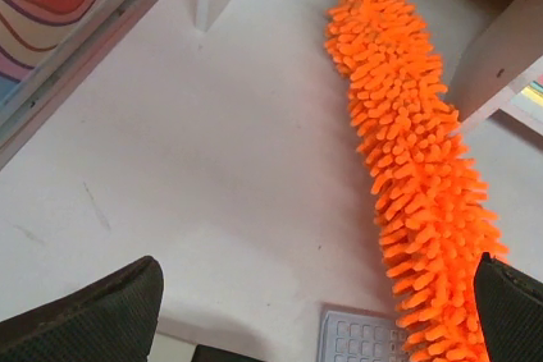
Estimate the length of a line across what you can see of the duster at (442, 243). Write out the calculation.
Real span ~ 9.0 cm
Edges: (383, 259), (499, 229)
Span in pixels = sqrt((499 - 383)**2 + (259 - 229)**2) = 120 px
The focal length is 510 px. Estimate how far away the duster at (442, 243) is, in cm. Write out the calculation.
Distance from the camera = focal length * real span / span in pixels = 510 * 9.0 / 120 = 38.2 cm
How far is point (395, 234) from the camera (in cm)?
37.5
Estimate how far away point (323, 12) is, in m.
0.514
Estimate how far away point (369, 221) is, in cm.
45.4
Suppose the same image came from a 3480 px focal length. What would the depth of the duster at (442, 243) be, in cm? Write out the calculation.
Distance from the camera = focal length * real span / span in pixels = 3480 * 9.0 / 120 = 261.0 cm
